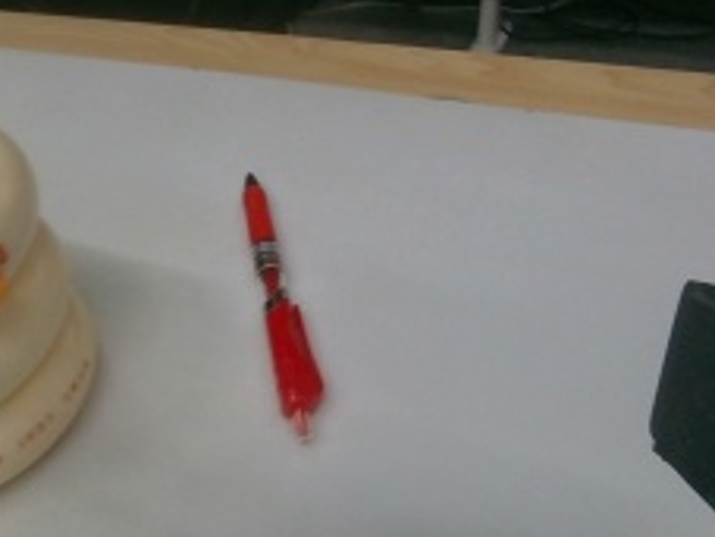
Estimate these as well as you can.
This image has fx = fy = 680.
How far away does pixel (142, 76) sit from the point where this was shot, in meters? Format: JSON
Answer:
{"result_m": 0.418}
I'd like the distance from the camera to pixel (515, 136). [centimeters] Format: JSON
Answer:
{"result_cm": 35.6}
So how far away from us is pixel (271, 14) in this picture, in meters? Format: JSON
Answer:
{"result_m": 1.856}
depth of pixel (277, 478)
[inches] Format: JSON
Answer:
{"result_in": 8.4}
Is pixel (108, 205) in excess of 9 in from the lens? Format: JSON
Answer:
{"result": true}
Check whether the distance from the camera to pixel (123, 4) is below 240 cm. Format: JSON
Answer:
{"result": true}
